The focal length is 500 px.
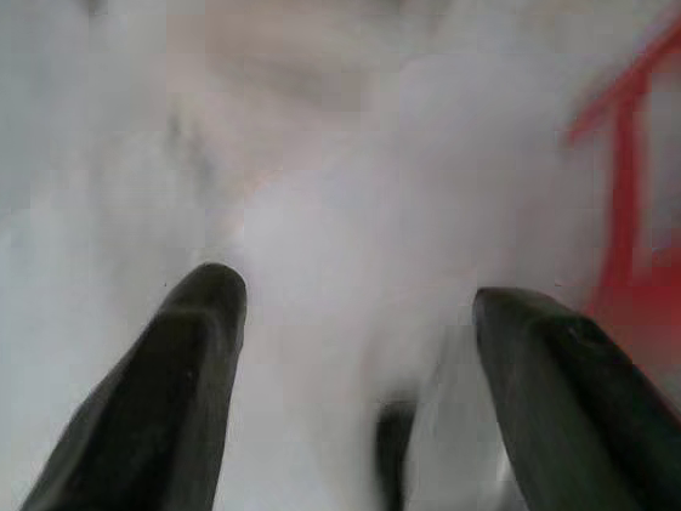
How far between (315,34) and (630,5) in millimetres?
526

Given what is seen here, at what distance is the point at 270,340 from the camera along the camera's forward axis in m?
0.58

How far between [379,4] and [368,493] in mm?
743

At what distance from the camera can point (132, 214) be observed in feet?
2.12

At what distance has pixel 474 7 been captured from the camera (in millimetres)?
837

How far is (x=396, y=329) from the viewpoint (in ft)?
1.92

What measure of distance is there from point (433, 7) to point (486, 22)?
90 millimetres

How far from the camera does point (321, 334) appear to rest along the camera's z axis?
0.58m

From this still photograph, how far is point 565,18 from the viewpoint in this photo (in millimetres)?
835

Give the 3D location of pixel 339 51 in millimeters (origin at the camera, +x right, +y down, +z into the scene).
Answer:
(-2, -328, 802)

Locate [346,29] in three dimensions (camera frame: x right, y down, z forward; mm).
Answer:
(10, -370, 816)

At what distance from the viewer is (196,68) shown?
30.73 inches

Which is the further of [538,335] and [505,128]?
[505,128]

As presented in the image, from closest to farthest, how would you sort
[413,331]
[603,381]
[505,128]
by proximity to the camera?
[603,381] → [413,331] → [505,128]

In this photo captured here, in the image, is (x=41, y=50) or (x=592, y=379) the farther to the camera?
(x=41, y=50)

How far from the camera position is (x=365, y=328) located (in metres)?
0.58

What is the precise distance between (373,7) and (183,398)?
2.908 ft
